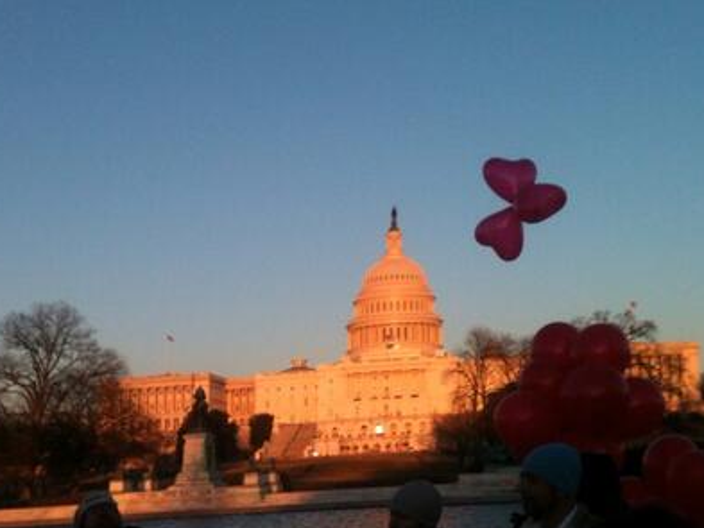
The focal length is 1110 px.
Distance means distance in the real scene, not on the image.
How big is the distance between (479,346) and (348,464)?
13362 mm

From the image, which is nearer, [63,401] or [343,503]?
[343,503]

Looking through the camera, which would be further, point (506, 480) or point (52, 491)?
point (52, 491)

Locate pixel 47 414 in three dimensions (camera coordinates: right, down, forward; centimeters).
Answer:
(-1622, 802, 5881)

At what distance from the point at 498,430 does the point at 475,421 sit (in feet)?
173

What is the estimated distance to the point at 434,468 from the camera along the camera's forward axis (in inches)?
2542

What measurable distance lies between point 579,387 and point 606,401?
0.65 feet

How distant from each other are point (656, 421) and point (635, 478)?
890 millimetres

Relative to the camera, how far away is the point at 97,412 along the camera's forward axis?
6036 centimetres

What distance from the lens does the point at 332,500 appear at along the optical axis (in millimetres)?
47796

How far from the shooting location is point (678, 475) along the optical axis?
6145 mm

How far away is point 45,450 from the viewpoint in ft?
185

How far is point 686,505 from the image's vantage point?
604 centimetres

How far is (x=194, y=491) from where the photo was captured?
5013 cm

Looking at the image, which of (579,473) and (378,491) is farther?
(378,491)

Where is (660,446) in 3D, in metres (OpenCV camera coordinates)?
(1.82, 1.08, 6.54)

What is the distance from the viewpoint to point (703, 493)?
602 centimetres

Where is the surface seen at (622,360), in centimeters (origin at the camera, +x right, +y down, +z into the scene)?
(193, 69, 793)

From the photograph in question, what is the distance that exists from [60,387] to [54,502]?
315 inches

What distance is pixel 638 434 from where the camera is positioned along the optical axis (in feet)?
24.6

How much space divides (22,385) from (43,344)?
2468mm

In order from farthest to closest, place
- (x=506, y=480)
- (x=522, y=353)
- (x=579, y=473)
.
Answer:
(x=522, y=353)
(x=506, y=480)
(x=579, y=473)

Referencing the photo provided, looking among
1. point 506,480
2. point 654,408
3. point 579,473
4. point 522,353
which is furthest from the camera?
point 522,353
